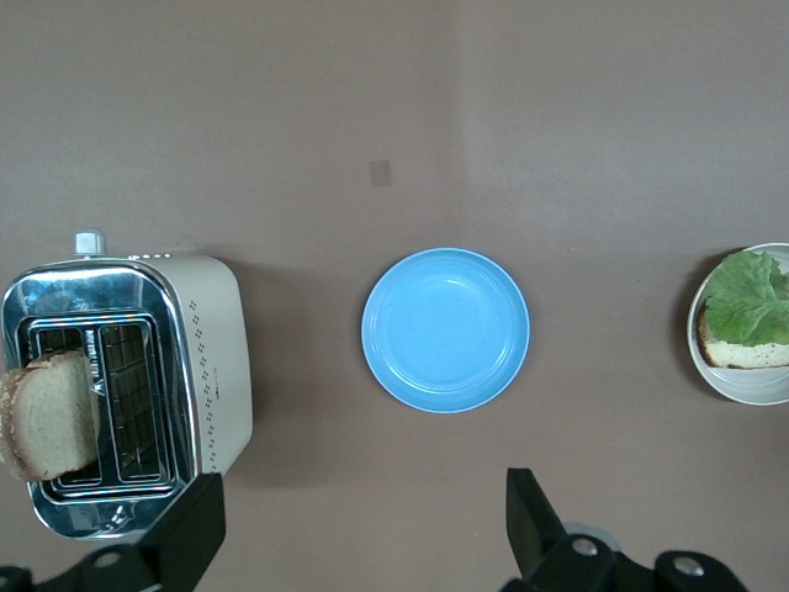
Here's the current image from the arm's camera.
[request] How much more must the gripper move forward for its fingers to be level with the toaster at <154, 321>? In centimeters, please.
[reply] 23.8 cm.
[request] if the hand moves 9 cm straight ahead, does it still fall short of the bread slice at <47, 406>
[reply] Yes.
[request] How far away along the pointing direction is the blue plate at <445, 321> from the gripper fingertips? In centimeters, please.
[reply] 41.8 cm.
[request] If the end effector should aim straight at the blue plate at <445, 321>, what in-plane move is needed? In centimeters, please.
[reply] Right by 6.7 cm, then up by 0.1 cm.
[request] How far sideways must you move the gripper to be aligned with the toaster at <154, 321>? In centimeters, please.
[reply] Left by 19.5 cm.
